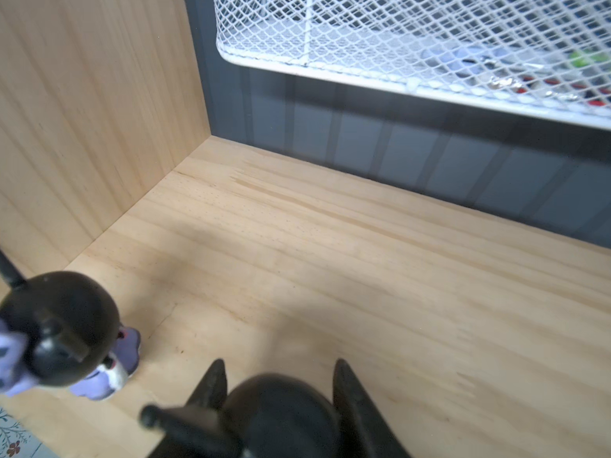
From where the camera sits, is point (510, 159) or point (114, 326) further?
point (510, 159)

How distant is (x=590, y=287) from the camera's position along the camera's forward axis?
0.158 m

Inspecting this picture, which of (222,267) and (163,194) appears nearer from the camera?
(222,267)

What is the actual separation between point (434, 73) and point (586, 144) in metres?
0.219

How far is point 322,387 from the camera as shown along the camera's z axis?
0.375 ft

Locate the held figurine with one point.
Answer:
(276, 413)

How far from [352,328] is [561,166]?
28.1 centimetres

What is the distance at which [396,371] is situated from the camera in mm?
122

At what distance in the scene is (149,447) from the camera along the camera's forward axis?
0.314 feet

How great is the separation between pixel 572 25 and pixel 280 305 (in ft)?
0.566

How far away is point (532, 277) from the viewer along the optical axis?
159mm

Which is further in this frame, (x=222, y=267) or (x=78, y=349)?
(x=222, y=267)

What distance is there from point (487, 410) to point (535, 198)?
27.1cm

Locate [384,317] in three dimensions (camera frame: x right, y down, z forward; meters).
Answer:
(0.039, 0.041, 0.136)

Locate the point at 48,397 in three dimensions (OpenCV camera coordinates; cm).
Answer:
(-10.7, 6.6, 10.1)

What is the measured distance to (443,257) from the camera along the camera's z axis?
16.2 cm

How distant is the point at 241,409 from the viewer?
2.54 inches

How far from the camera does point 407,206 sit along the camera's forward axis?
0.612 feet
